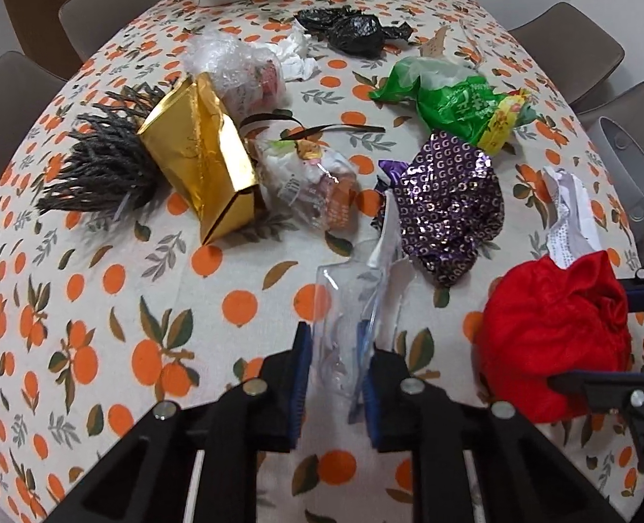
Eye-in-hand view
What's the distance from my viewpoint to pixel <305, 158>? (in meters) Reply in plain English. Pixel <305, 158> sits about 0.150 m away.
What depth does the camera see pixel <262, 426> at? (in meters) Reply in plain English. Maybe 0.068 m.
Pixel <492, 329> — depth? (in meters) Reply in plain English. Its depth is about 0.119 m.
Tell me: pixel <114, 381> or pixel <320, 31>, which is nearer the camera? Reply in plain English. Pixel <114, 381> sits closer.
Pixel <444, 247> is how far from the camera? (in meters) Reply in plain English. It's 0.149 m away.
what depth is pixel <311, 67> at
(in meters) Reply in plain English. The depth is 0.242 m.
